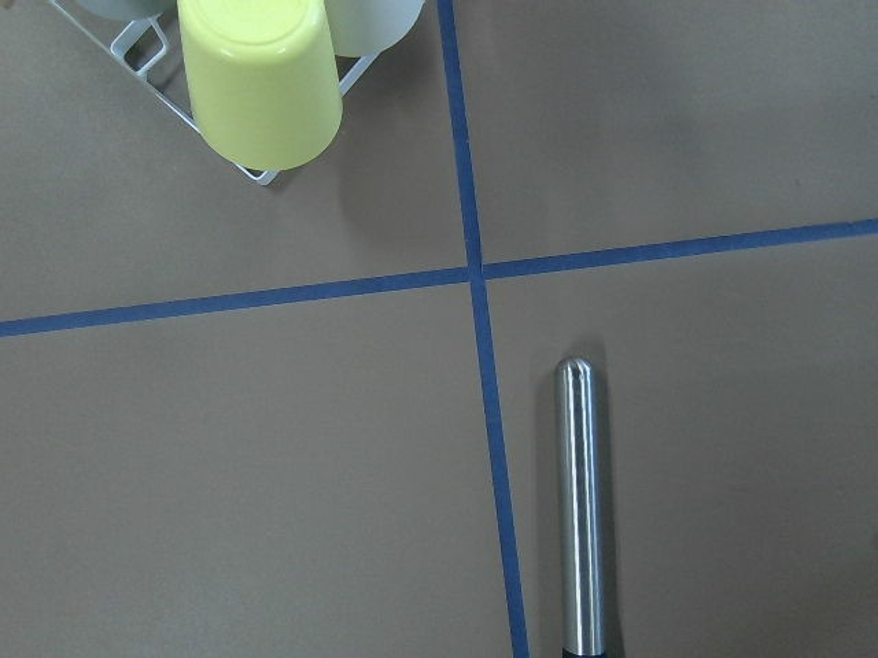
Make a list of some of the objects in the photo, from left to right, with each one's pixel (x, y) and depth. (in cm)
1. white wire rack: [121, 45], 40.7 cm
2. yellow cup: [262, 81], 26.5 cm
3. silver metal rod: [580, 528], 37.9 cm

